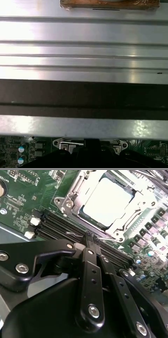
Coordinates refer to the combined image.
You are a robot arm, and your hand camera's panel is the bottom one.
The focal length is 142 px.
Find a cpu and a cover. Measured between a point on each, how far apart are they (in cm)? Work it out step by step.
Cpu: at (107, 201), depth ≈ 15.4 cm
Cover: at (74, 190), depth ≈ 15.1 cm
Gap across the image ≈ 3.8 cm
Depth gap = 15.4 - 15.1 = 0.3 cm
Straight-line distance = sqrt(gap across the image^2 + depth gap^2) = sqrt(3.8^2 + 0.3^2) = 3.8 cm
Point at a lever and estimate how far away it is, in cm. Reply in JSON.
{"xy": [109, 240], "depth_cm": 19.0}
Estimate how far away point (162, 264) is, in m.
0.209
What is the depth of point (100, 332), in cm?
6.2
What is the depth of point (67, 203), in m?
0.159
